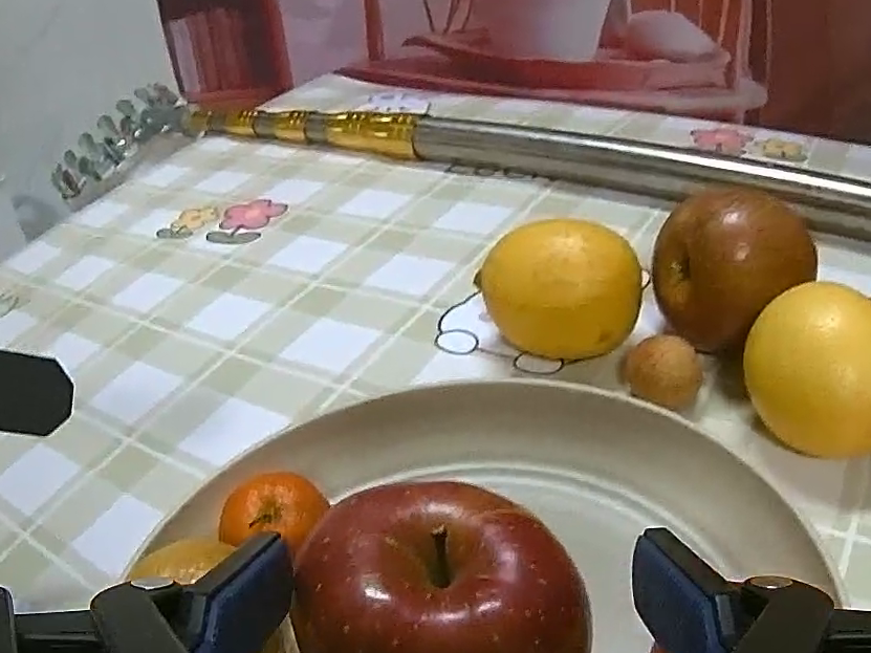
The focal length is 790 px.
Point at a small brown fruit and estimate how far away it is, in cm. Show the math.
Position in the image: (665, 372)
Endpoints: (626, 356), (701, 383)
Apparent span = √((701 - 626)² + (383 - 356)²) = 80 px
Physical span ≈ 2.9 cm
Depth = focal length · physical span / apparent span = 790 · 2.9 / 80 = 28.6 cm
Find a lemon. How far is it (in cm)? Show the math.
Position in the image: (560, 287)
Endpoints: (480, 290), (641, 290)
Apparent span = 641 - 480 = 161 px
Physical span ≈ 6.3 cm
Depth = focal length · physical span / apparent span = 790 · 6.3 / 161 = 30.9 cm
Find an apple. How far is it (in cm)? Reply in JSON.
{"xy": [443, 614], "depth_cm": 12.9}
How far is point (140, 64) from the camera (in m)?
1.256
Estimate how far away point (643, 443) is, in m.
0.245
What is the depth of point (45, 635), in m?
0.082
